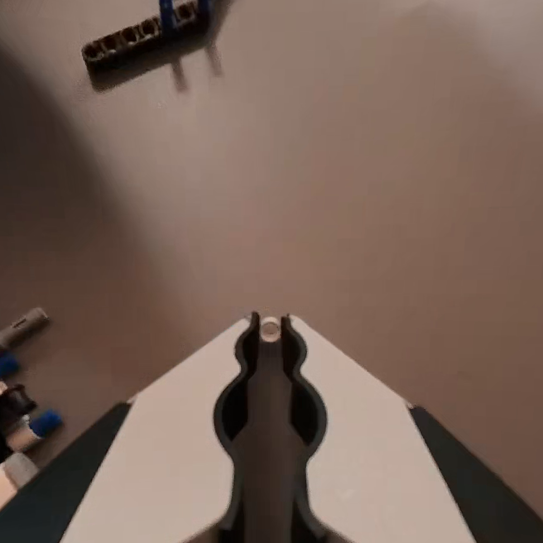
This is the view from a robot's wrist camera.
**Compute the depth of the black beam assembly at (186, 25) in camera coordinates. Measure in cm. Number only.**
20.3

**What depth would a depth sensor at the camera report for the point at (326, 397)? Measure in cm. Number only.**
9.4

**Let me know the depth of the grey table at (433, 171). Measure in cm. Number only.**
19.0

**What's the depth to the point at (123, 190)? Measure in cm. Number only.**
17.9

**Which is closest to the camera between the point at (138, 509) and the point at (413, 23)?**
point at (138, 509)

